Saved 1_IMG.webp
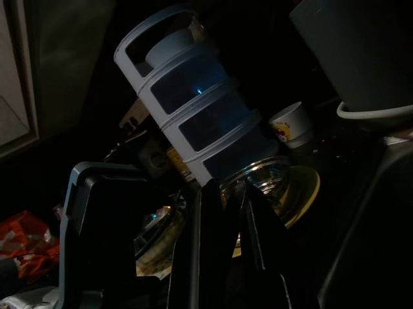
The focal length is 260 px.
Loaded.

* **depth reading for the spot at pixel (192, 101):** 55.9 centimeters
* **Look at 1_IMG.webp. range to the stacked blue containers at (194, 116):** 57.2 centimeters
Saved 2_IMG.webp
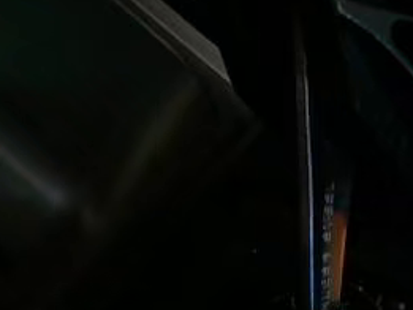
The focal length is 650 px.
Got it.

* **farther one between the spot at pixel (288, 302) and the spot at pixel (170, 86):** The spot at pixel (170, 86)
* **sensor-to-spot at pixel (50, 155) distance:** 54.6 centimeters
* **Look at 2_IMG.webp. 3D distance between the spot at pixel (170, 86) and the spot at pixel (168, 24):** 4.6 centimeters
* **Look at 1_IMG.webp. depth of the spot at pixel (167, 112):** 57.1 centimeters
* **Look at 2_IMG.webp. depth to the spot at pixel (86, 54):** 52.3 centimeters
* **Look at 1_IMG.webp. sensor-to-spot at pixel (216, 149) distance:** 57.9 centimeters
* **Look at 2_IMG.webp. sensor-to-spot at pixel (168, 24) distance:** 50.4 centimeters
